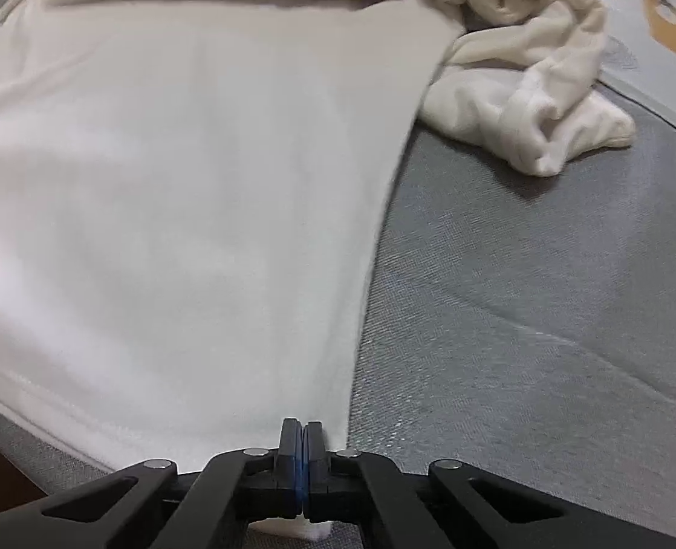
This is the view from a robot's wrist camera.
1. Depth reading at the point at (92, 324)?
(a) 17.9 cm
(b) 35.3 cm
a
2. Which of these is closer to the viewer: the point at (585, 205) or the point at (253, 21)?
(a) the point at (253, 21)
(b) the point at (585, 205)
b
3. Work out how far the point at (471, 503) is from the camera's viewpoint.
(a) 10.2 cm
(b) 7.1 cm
b
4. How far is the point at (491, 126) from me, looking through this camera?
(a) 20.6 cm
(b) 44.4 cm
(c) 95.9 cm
a
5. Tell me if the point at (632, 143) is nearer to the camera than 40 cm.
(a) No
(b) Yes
b
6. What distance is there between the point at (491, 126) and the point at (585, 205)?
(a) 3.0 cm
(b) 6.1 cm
b
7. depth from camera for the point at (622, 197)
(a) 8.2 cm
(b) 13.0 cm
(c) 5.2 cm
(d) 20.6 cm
d
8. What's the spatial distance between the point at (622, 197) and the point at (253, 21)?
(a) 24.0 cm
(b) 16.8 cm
a
